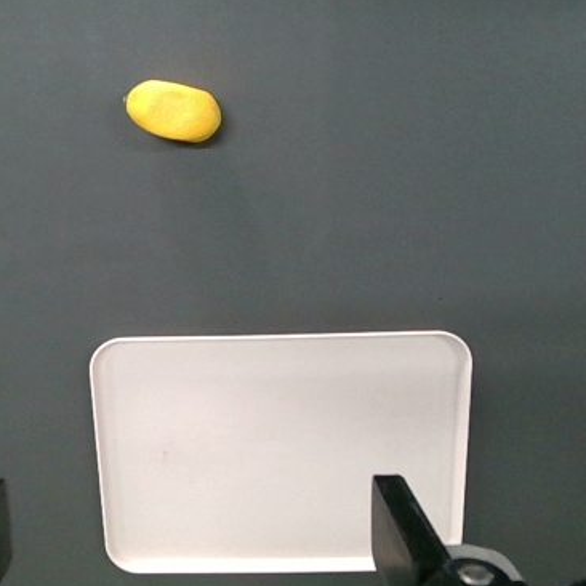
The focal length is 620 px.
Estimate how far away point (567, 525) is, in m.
0.649
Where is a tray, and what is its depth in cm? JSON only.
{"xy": [279, 537], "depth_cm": 65.7}
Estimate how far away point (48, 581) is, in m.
0.677
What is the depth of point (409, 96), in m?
0.563
